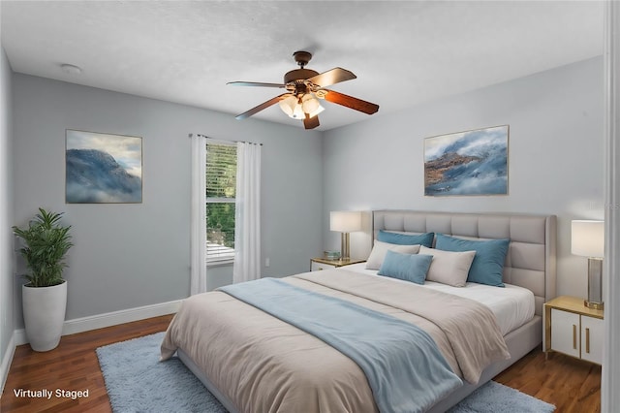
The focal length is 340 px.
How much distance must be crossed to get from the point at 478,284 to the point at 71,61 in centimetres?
422

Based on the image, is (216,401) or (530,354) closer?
(216,401)

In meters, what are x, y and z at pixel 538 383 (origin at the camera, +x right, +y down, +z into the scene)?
(1.70, 1.32, 2.55)

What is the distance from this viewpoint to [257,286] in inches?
121

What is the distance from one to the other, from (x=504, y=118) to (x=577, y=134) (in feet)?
2.18

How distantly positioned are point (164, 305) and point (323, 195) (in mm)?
2909

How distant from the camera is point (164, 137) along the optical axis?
13.6ft

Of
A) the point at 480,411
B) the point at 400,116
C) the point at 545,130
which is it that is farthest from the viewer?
the point at 400,116

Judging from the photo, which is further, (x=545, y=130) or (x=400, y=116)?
(x=400, y=116)

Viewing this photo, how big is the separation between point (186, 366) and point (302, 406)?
1625mm

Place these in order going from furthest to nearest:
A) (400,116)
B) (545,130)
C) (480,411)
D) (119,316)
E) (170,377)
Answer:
(400,116) → (119,316) → (545,130) → (170,377) → (480,411)

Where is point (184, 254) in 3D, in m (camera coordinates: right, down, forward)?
(-1.58, 0.60, 4.30)

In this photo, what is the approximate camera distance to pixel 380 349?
1871 mm

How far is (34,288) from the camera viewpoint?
10.1 ft

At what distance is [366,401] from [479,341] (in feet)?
3.64

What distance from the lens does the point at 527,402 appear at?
2.29 meters

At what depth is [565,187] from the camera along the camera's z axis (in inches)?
122

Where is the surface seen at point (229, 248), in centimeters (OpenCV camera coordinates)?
(-114, 59, 480)

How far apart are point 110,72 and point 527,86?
13.2 feet

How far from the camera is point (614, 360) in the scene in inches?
22.3

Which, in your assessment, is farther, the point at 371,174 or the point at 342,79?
the point at 371,174

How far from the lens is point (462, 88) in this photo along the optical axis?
370 cm

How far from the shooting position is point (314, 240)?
564 centimetres
